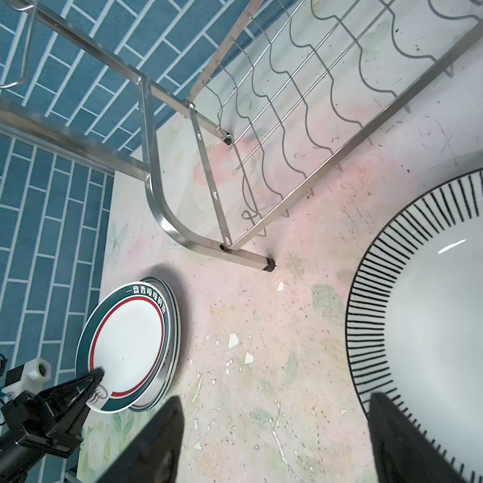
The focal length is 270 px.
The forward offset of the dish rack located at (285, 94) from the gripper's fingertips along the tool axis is 38 centimeters.
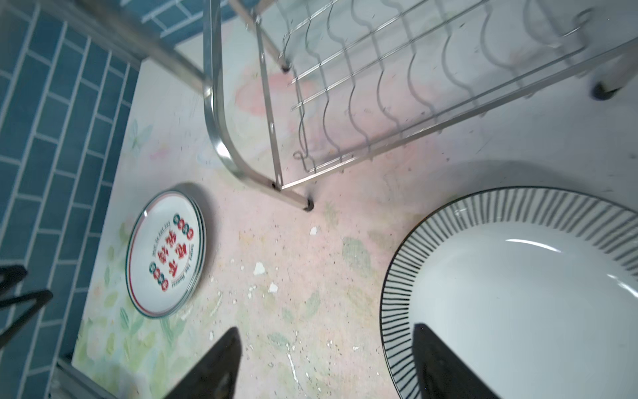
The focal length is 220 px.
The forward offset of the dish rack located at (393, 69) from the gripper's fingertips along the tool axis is 27 centimeters.
